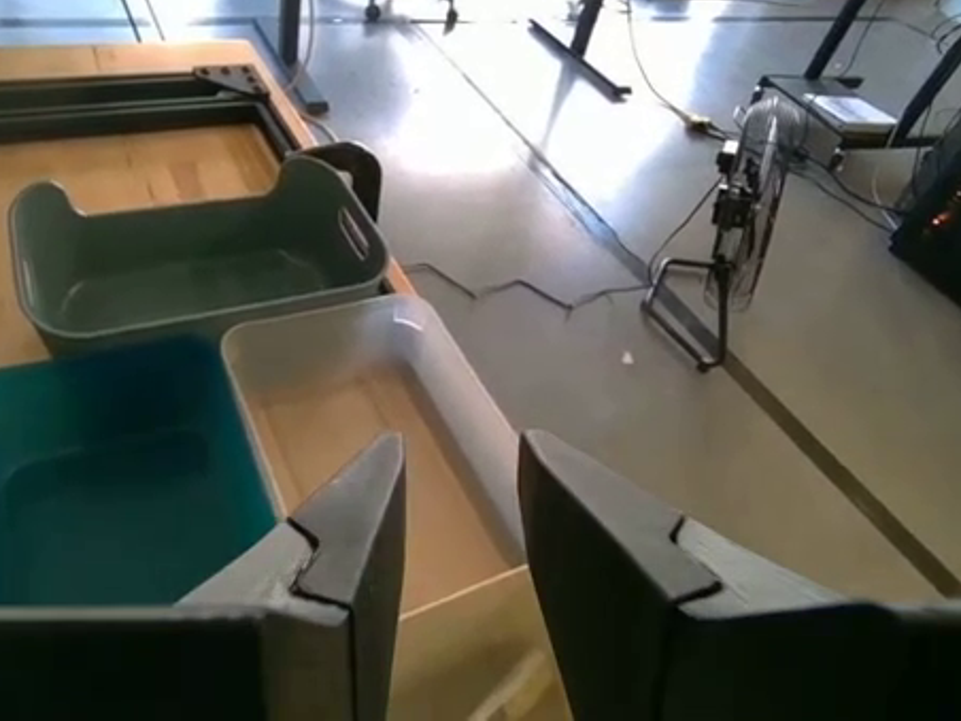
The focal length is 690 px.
left or right of the gripper, the teal bin @ 96,477?
=> Left
L/R offset to the white bin @ 375,415 from the tips? No need to be exact.
=> Left by 31 mm
how far the grey bin @ 192,264 from gripper fingers
No need to be exact.
=> About 422 mm
In the gripper frame, how far must I translate up or down so I'm aligned with the teal bin @ 96,477? No need to be exact.
=> Down by 146 mm
How much further along its pointing direction must the tool tip go to reach the level of the white bin @ 375,415? No need to be exact.
=> About 289 mm
How far ahead of the fingertips, along the gripper's axis, is the teal bin @ 96,477? No need to be exact.
=> About 225 mm
